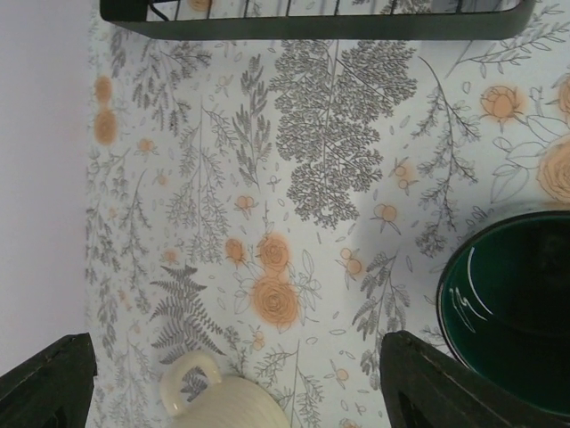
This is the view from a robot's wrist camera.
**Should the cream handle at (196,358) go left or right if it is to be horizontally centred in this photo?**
Right.

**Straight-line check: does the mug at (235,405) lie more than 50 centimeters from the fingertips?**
No.

